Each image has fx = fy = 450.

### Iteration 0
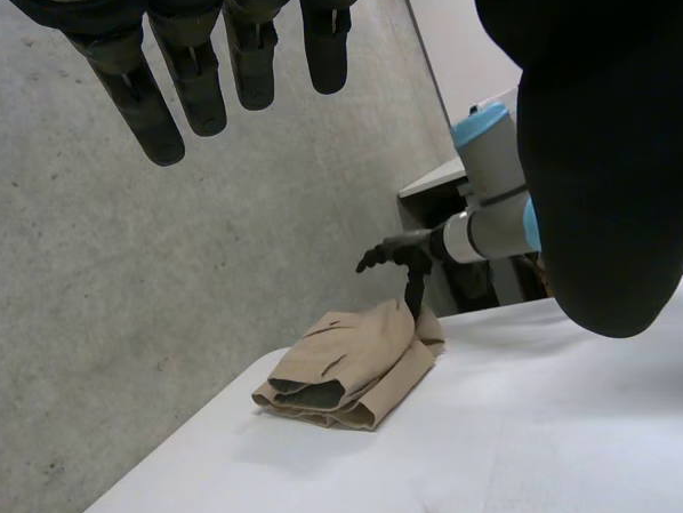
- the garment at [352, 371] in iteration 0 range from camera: 53.2 centimeters
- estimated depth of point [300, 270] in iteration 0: 113.3 centimeters

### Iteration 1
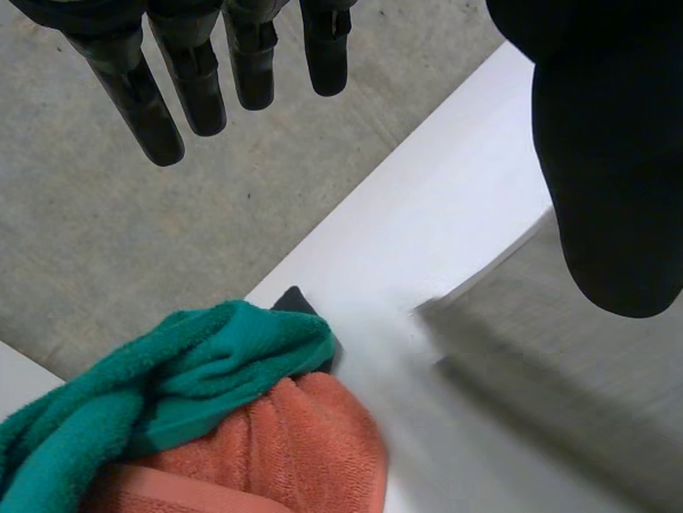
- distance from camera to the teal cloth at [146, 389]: 29.1 centimeters
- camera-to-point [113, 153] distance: 56.7 centimeters
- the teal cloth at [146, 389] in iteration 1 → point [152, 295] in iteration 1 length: 36.0 centimeters
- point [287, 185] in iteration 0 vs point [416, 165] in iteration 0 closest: point [287, 185] in iteration 0
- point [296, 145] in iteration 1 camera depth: 63.2 centimeters
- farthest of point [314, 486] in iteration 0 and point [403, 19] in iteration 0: point [403, 19] in iteration 0
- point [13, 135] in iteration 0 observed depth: 64.1 centimeters
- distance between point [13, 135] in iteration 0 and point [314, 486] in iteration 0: 63.2 centimeters
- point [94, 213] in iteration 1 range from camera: 57.6 centimeters
